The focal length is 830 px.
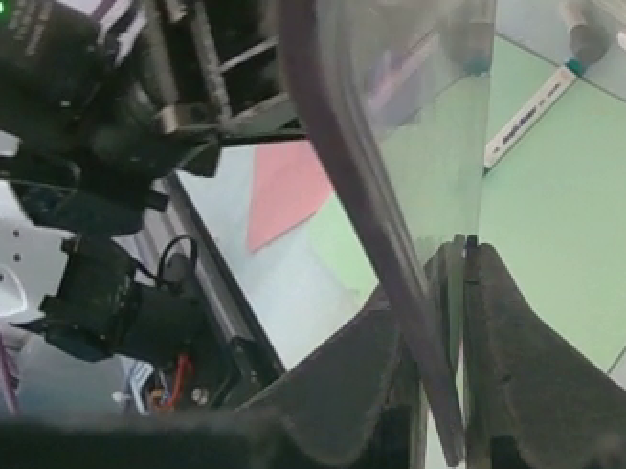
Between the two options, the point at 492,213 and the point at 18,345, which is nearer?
the point at 492,213

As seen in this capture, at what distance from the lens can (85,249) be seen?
2.248 feet

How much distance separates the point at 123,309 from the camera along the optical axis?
2.338 feet

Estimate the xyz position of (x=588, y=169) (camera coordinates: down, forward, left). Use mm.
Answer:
(-39, 487, -169)

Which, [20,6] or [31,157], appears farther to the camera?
[31,157]

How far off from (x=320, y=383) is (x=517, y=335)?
0.03 m

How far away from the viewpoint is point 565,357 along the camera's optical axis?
0.292 ft

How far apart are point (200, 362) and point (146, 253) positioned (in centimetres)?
20.9

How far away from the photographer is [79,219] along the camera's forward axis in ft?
1.49

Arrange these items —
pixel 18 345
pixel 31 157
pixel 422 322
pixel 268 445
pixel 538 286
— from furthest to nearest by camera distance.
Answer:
pixel 18 345
pixel 538 286
pixel 31 157
pixel 422 322
pixel 268 445

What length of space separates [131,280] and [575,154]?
38.5 centimetres

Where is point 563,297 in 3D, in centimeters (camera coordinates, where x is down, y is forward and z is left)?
(3.7, 46.9, -14.6)

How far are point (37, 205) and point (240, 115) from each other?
0.18 metres

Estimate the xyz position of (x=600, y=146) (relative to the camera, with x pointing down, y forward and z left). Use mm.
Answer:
(-54, 486, -177)

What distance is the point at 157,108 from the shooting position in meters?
0.36

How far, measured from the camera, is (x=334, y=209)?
0.68 meters

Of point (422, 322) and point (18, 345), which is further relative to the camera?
point (18, 345)

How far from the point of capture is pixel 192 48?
0.32 metres

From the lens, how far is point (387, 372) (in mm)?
88

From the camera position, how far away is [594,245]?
46.4 centimetres

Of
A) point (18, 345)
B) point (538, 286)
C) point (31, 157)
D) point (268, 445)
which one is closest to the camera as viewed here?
point (268, 445)

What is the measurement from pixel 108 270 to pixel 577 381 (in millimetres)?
642

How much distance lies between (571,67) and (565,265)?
14.0 centimetres
